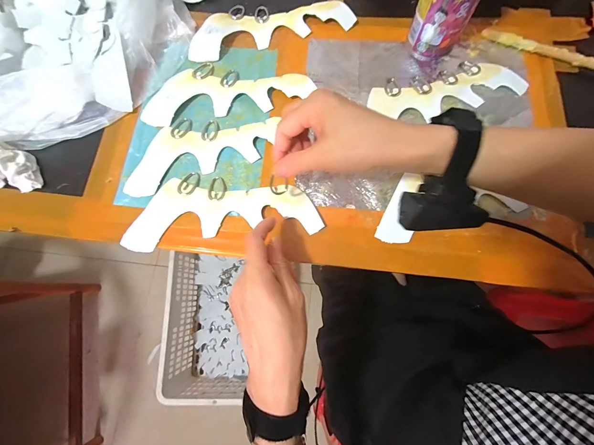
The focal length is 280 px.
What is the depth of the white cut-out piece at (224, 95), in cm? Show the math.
Edge pixels: (141, 112), (316, 87)
Physical size ~ 23.5 cm
Size in pixels = sqrt((316 - 141)**2 + (112 - 87)**2) = 177 px
Distance from the camera = focal length * physical size / size in pixels = 280 * 23.5 / 177 = 37.2 cm
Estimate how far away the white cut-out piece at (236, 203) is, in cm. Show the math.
Edge pixels: (120, 241), (322, 219)
Physical size ~ 24.1 cm
Size in pixels = sqrt((322 - 120)**2 + (241 - 219)**2) = 203 px
Distance from the camera = focal length * physical size / size in pixels = 280 * 24.1 / 203 = 33.2 cm
